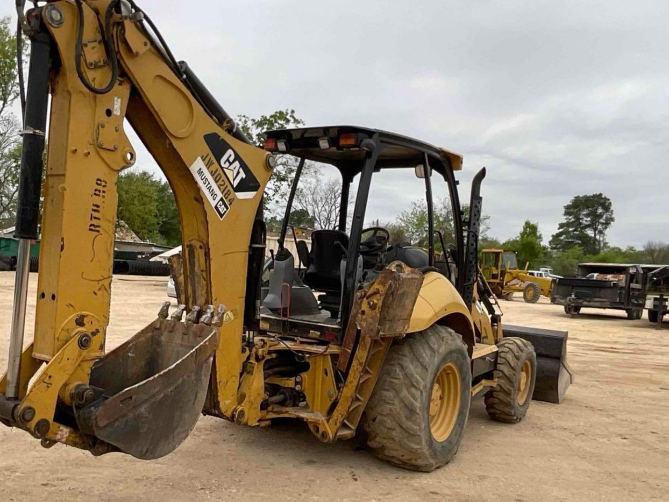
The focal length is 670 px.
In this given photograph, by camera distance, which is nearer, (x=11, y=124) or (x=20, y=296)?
(x=20, y=296)

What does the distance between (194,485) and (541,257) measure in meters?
58.8

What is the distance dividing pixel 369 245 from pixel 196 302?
1.76 metres

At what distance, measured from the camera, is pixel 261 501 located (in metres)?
4.04

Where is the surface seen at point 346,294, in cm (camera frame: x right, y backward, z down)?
(8, -477, 30)

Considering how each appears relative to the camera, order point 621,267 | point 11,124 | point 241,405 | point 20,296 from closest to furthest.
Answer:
point 20,296 → point 241,405 → point 621,267 → point 11,124

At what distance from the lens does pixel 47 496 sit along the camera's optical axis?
378 centimetres

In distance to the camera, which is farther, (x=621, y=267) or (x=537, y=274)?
(x=537, y=274)

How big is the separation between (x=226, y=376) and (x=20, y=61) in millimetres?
2064

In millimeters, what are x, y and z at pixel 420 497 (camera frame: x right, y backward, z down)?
(542, -4326, 1578)

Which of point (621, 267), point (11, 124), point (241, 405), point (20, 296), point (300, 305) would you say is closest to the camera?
point (20, 296)

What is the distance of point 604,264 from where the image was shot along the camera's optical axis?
74.5 ft

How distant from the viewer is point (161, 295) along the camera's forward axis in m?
22.7

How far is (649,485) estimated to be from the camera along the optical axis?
491cm

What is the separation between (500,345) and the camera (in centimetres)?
681

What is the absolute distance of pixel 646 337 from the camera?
1592 centimetres

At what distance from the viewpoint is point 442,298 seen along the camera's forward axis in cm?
514

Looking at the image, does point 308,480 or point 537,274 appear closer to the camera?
point 308,480

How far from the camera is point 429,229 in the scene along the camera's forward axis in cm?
557

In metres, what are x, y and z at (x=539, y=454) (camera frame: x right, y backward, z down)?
(1.64, -5.55, 1.64)

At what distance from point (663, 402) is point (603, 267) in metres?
15.6

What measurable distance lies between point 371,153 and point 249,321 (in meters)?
1.47

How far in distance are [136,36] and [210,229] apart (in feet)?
3.71
